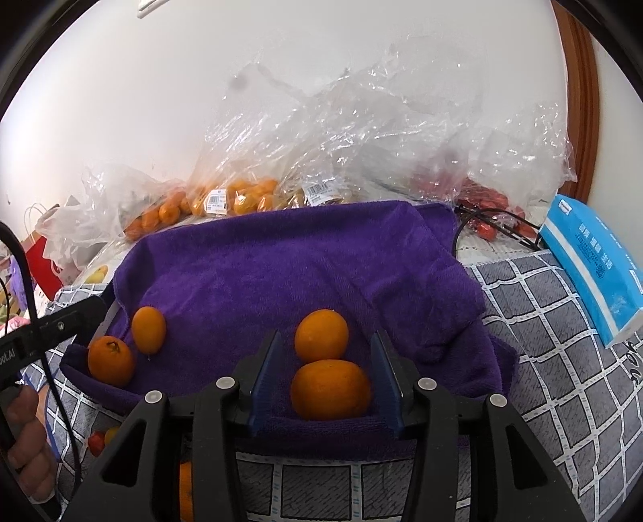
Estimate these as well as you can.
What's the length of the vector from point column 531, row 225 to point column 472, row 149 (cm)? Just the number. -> 13.8
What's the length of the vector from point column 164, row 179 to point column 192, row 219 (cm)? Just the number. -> 16.0
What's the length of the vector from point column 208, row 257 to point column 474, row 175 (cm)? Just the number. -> 34.7
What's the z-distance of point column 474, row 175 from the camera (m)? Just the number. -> 0.267
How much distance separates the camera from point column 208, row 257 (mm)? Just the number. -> 256
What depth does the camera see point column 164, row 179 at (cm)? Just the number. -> 40.8
